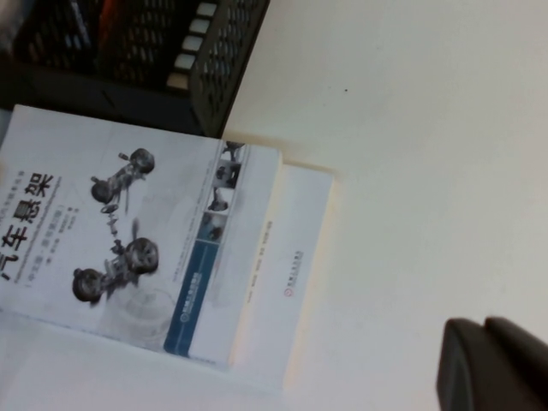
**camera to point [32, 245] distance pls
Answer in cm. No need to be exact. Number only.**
45

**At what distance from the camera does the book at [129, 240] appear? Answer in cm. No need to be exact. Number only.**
44

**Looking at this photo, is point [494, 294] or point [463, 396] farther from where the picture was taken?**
point [494, 294]

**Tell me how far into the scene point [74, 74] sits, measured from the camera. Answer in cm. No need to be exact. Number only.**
43

